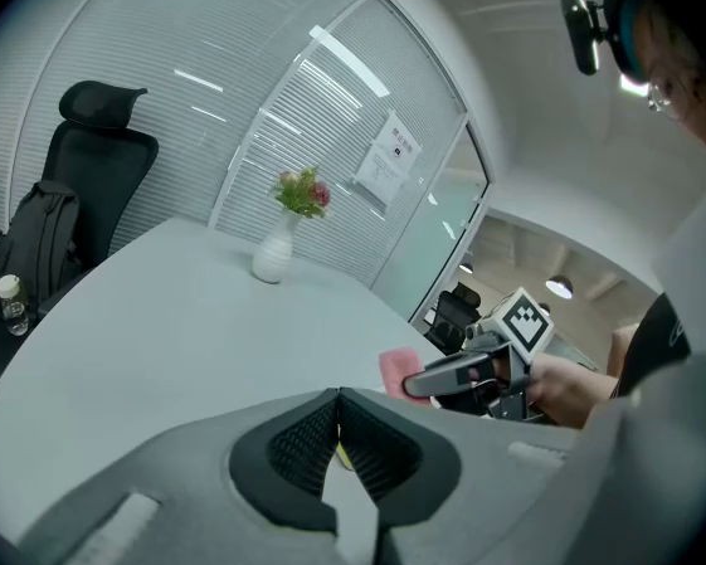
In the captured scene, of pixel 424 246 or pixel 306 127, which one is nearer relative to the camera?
pixel 306 127

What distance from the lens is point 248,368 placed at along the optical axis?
0.724ft

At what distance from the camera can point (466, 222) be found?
6.447ft

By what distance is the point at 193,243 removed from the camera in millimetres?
466

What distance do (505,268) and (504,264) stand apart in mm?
92

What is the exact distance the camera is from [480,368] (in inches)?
7.08

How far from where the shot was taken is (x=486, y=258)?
399.5 centimetres

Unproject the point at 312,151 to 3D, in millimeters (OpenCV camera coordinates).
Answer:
(-188, -639, 817)

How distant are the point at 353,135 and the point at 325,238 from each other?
585 mm

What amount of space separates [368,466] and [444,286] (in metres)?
2.293

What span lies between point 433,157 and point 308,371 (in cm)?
157.8

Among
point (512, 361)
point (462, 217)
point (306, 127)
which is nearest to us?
point (512, 361)

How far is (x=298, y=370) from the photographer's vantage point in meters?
0.269

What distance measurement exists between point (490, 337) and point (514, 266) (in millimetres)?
4892

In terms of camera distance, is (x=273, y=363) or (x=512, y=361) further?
(x=273, y=363)

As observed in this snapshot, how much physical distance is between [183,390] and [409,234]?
5.037 feet

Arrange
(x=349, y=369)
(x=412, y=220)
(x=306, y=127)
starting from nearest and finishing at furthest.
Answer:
1. (x=349, y=369)
2. (x=306, y=127)
3. (x=412, y=220)

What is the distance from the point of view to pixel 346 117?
0.812m

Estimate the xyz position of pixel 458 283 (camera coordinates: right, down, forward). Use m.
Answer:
(1.088, 0.003, 1.825)

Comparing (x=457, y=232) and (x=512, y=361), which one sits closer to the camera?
(x=512, y=361)

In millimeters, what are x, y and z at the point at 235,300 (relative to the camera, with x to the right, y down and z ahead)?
(-239, 34, 348)

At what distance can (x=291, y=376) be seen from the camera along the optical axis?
24.8 cm

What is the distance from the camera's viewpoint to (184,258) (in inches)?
14.49
